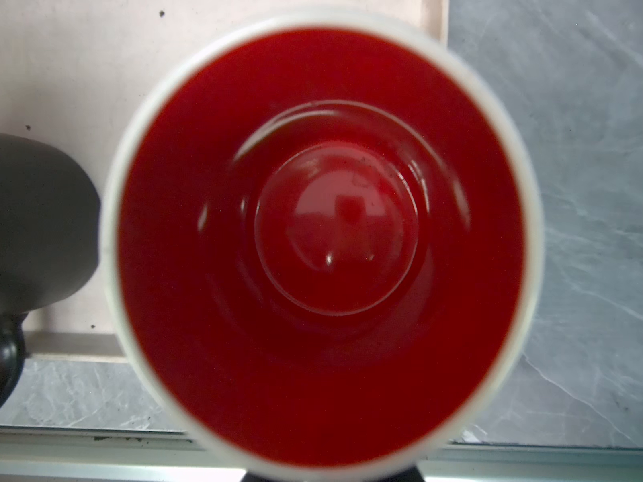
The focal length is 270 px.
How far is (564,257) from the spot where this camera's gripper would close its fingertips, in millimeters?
122

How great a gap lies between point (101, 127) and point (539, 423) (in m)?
0.261

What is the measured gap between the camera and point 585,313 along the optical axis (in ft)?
0.409

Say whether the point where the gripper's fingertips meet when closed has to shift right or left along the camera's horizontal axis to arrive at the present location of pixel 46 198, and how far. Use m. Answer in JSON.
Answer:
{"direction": "left", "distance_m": 0.121}

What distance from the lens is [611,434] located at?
0.129 meters

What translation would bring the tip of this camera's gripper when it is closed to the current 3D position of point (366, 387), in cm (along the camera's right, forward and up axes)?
(0.8, -2.0, 1.0)

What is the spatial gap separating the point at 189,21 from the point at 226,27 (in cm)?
1.8

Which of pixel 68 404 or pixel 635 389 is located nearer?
pixel 635 389

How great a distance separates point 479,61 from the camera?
0.388 feet

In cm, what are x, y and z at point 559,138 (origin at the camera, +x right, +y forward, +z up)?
(11.0, 11.8, 4.4)

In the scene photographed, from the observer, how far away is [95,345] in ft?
0.487

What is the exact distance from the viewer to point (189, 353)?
7.3 centimetres

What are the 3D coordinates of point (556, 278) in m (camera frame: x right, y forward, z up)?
(0.114, 0.124, -0.017)

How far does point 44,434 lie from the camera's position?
179 mm

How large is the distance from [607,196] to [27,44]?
0.948 feet

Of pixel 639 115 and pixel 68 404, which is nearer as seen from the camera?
pixel 639 115

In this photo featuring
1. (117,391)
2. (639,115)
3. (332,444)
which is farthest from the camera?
(117,391)

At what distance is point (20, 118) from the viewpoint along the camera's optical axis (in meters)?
0.146

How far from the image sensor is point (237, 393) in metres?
0.073

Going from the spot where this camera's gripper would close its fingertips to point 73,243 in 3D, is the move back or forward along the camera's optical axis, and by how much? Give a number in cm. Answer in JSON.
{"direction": "forward", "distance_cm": 3.7}

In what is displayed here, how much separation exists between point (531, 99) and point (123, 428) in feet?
0.871

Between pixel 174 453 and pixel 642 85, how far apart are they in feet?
0.978

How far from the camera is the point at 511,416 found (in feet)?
0.441

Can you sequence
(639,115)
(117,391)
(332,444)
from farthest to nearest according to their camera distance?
(117,391)
(639,115)
(332,444)

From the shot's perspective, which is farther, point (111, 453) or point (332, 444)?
point (111, 453)

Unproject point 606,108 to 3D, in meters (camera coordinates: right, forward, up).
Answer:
(0.130, 0.114, 0.056)

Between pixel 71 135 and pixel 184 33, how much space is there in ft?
0.247
